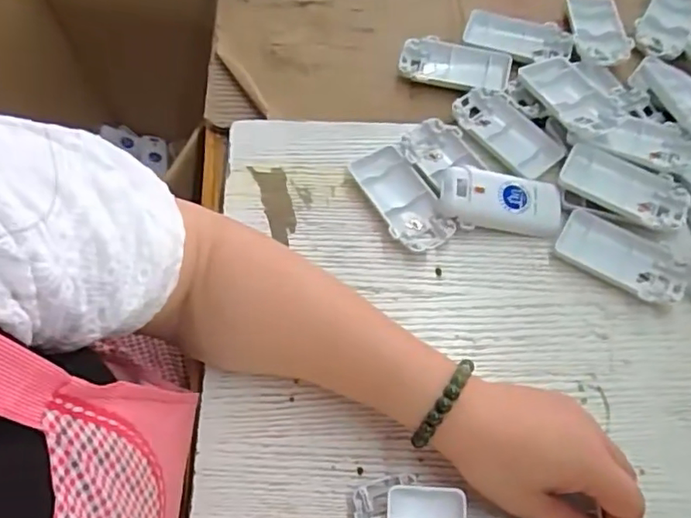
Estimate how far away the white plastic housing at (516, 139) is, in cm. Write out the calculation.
Edge pixels: (463, 95), (550, 169)
Real size: about 9.4 cm
Apparent size = sqrt((550 - 463)^2 + (169 - 95)^2) = 114 px
Focal length: about 580 px
Distance = focal length * real size / apparent size = 580 * 9.4 / 114 = 47.8 cm
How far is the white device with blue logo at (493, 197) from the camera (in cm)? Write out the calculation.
Edge pixels: (440, 191), (561, 211)
Real size: about 9.5 cm
Apparent size = sqrt((561 - 440)^2 + (211 - 191)^2) = 123 px
Distance = focal length * real size / apparent size = 580 * 9.5 / 123 = 44.8 cm
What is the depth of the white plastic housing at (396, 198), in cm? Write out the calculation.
Edge pixels: (370, 153), (436, 247)
Real size: about 9.1 cm
Apparent size = sqrt((436 - 370)^2 + (247 - 153)^2) = 115 px
Distance = focal length * real size / apparent size = 580 * 9.1 / 115 = 45.9 cm
